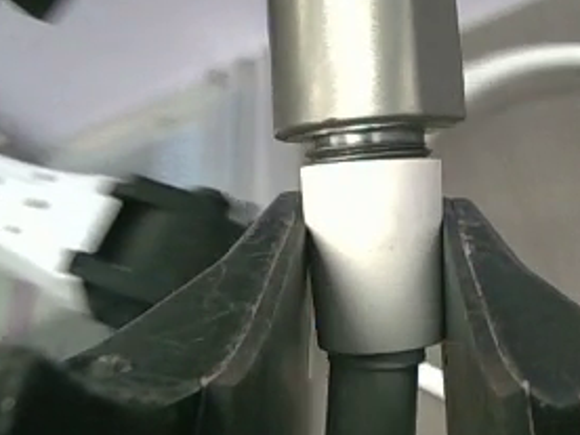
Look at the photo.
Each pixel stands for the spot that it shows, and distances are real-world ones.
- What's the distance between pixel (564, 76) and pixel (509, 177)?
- About 9.2 centimeters
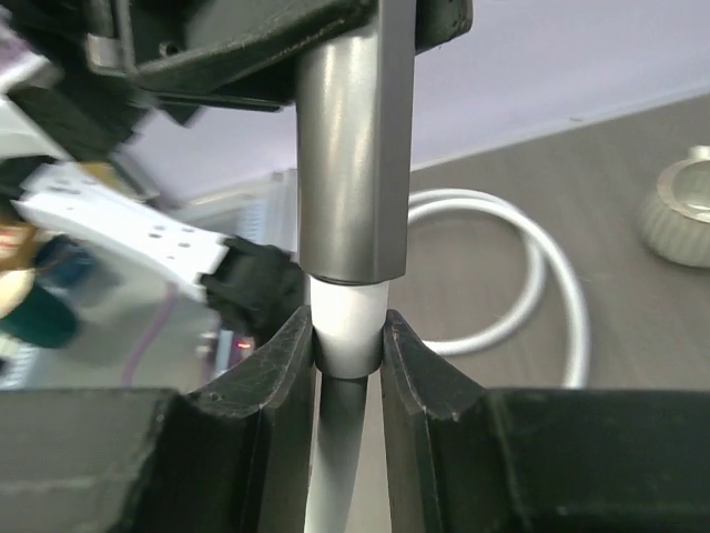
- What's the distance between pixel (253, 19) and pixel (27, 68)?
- About 22.4 centimeters
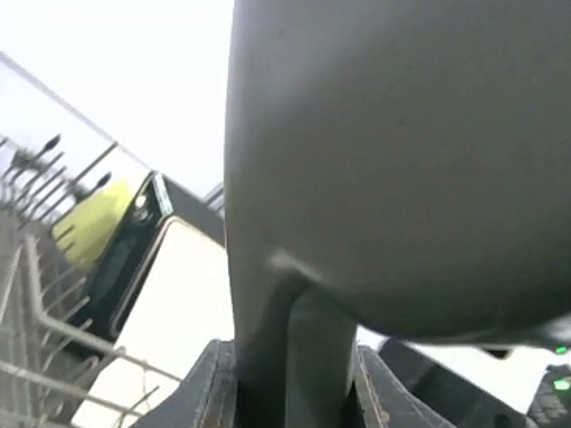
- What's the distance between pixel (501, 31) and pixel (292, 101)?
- About 3.0 centimeters
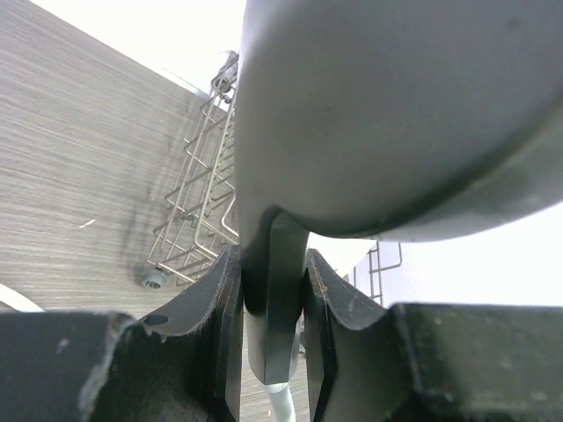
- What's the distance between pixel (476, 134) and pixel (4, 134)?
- About 52.1 centimeters
